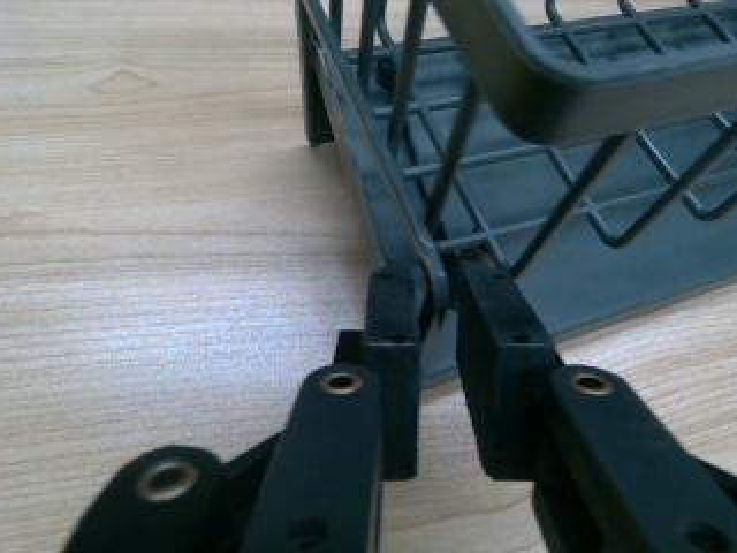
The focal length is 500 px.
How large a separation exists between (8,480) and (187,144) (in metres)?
0.11

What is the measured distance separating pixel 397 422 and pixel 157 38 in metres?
0.18

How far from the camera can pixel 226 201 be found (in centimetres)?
16.1

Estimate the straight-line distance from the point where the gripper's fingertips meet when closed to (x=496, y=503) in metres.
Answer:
0.06

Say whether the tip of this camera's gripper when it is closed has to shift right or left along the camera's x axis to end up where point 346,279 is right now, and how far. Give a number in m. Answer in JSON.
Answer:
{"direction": "left", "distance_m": 0.020}

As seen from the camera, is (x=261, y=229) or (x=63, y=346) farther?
(x=261, y=229)

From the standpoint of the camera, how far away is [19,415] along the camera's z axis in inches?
4.94

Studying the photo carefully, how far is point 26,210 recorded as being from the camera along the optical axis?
0.501 ft

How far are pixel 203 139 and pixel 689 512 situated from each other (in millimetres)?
167

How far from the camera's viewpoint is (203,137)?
17.2 centimetres

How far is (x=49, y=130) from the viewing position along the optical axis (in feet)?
0.55

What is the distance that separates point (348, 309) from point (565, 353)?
64 mm

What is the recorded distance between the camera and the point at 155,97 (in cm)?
17.8

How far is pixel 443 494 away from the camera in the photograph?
0.413ft

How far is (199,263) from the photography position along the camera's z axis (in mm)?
150

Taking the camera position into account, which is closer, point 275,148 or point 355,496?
point 355,496

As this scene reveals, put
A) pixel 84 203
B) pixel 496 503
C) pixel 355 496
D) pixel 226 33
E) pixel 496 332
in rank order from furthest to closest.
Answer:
pixel 226 33, pixel 84 203, pixel 496 503, pixel 496 332, pixel 355 496

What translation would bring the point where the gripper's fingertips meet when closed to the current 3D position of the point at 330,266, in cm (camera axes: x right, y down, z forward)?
(-2.5, -1.1, 4.0)

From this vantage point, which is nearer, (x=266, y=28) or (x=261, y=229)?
(x=261, y=229)

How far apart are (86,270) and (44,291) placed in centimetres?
1.2

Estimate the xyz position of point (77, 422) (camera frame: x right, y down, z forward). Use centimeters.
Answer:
(-7.2, 3.6, 12.6)

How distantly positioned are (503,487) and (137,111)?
16.6 cm

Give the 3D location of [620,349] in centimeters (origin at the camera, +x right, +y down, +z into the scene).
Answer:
(7.7, 2.2, 14.9)

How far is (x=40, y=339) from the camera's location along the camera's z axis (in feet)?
0.44

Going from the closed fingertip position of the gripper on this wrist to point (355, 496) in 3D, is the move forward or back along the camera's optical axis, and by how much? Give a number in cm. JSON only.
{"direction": "back", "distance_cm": 6.3}

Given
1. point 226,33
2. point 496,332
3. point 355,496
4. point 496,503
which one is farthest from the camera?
point 226,33

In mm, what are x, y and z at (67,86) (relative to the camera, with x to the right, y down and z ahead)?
(-105, -66, 177)
